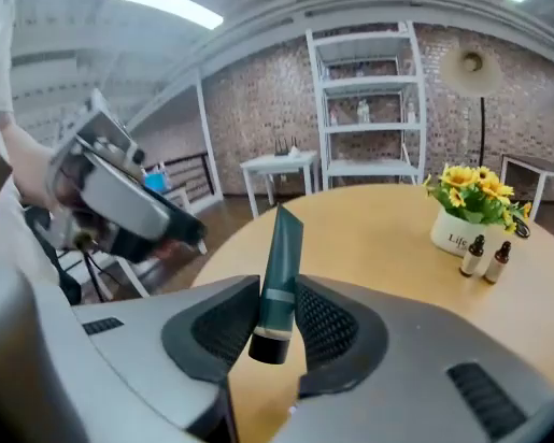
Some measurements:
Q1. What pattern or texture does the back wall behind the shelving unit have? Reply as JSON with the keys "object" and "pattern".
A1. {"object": "back wall", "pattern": "brick"}

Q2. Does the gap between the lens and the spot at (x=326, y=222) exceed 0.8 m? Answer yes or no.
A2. No

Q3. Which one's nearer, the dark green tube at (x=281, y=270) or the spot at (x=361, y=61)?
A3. dark green tube at (x=281, y=270)

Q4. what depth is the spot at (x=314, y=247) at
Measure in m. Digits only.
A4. 0.383

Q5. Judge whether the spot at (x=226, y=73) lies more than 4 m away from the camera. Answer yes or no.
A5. No

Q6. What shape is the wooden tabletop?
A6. Rounded, with a curved edge

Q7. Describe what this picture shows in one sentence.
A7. A gripper holds a dark green tube with a black cap over a wooden table with a pot of yellow flowers and two small bottles on it, in a room with a white shelving unit, while another gripper-like device is held up on the left.

